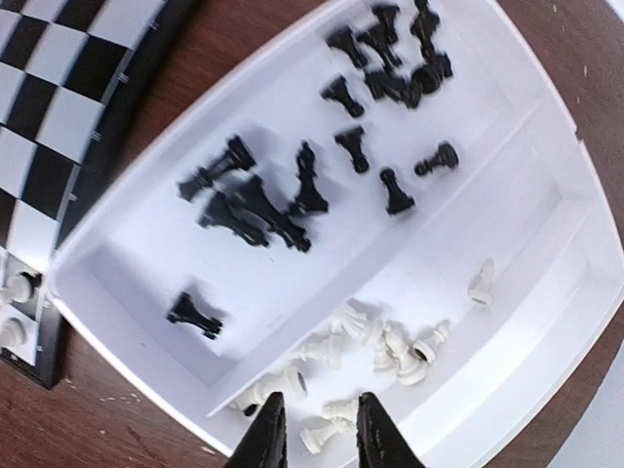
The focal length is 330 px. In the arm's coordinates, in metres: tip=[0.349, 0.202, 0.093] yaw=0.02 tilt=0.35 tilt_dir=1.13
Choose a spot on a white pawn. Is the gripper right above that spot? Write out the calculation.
White pawn: pixel (480, 287)
Going straight down, the gripper lands at: (301, 338)
Offset right in the image ≈ 0.112 m
Offset up in the image ≈ 0.010 m
Image right, in the arm's axes = (cos(yaw), sin(yaw)) = (cos(0.02), sin(0.02)) = (1.000, 0.020)
Image up, in the arm's axes = (-sin(yaw), cos(yaw)) = (-0.020, 1.000)
Move = offset right × image right + offset up × image up = 0.112 × (1.000, 0.020) + 0.010 × (-0.020, 1.000) = (0.112, 0.012) m
Target = tip + move = (0.349, 0.202) + (0.112, 0.012) = (0.461, 0.214) m
Length of the move = √(0.112² + 0.012²) = 0.113 m
Lined up (within 0.02 m)? 0.113 ≥ 0.02, so no
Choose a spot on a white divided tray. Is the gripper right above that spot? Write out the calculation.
White divided tray: pixel (523, 204)
Going straight down, the gripper lands at: (301, 338)
Offset right in the image ≈ 0.150 m
Offset up in the image ≈ 0.061 m
Image right, in the arm's axes = (cos(yaw), sin(yaw)) = (cos(0.02), sin(0.02)) = (1.000, 0.020)
Image up, in the arm's axes = (-sin(yaw), cos(yaw)) = (-0.020, 1.000)
Move = offset right × image right + offset up × image up = 0.150 × (1.000, 0.020) + 0.061 × (-0.020, 1.000) = (0.149, 0.064) m
Target = tip + move = (0.349, 0.202) + (0.149, 0.064) = (0.498, 0.266) m
Length of the move = √(0.149² + 0.064²) = 0.162 m
Lined up (within 0.02 m)? 0.162 ≥ 0.02, so no
